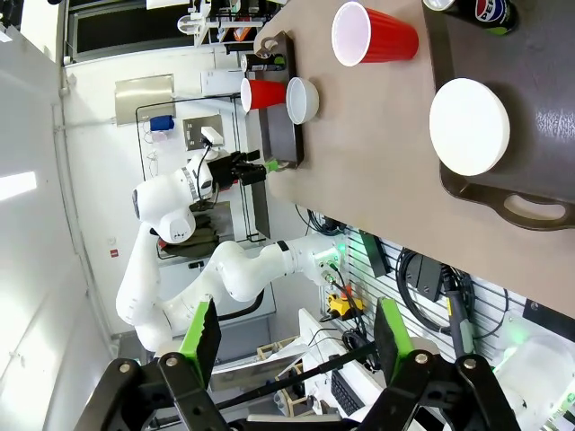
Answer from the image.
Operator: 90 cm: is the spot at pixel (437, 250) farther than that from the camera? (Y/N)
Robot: N
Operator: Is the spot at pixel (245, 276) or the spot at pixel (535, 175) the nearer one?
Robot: spot at pixel (535, 175)
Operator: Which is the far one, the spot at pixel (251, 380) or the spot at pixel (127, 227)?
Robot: spot at pixel (127, 227)
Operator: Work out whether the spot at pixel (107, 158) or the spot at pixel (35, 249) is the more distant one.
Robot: spot at pixel (107, 158)
